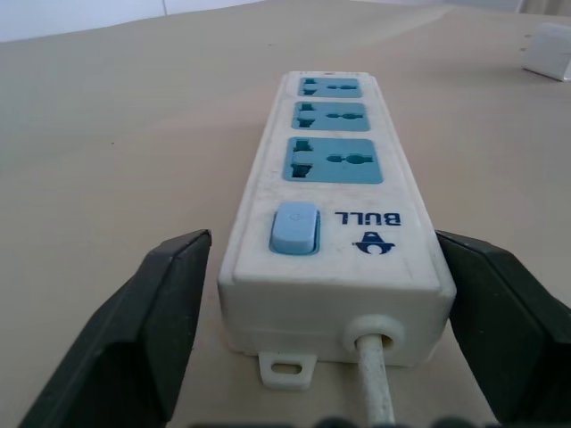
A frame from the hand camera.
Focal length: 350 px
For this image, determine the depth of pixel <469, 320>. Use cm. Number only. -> 8.0
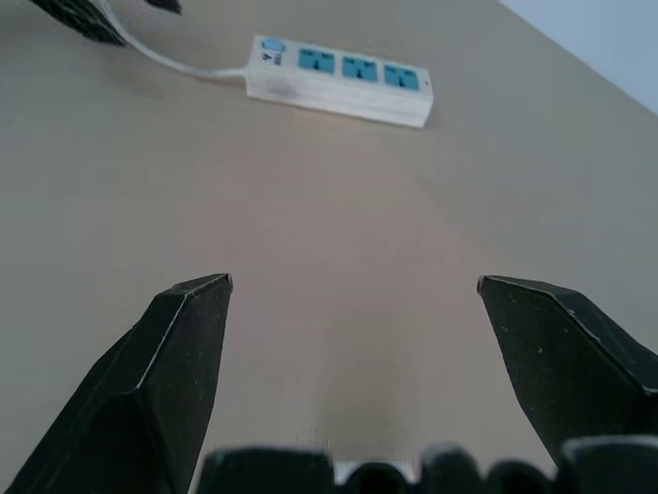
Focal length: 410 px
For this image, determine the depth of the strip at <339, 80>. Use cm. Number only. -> 37.8
